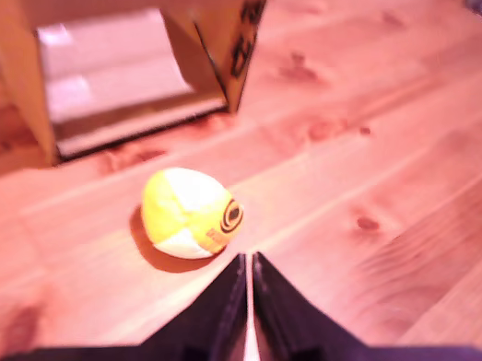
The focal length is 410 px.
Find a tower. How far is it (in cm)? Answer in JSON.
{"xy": [118, 42], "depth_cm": 30.7}
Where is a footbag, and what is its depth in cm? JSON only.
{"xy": [189, 213], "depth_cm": 21.9}
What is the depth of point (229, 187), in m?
0.296
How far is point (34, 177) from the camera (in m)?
0.268
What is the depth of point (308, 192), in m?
0.307
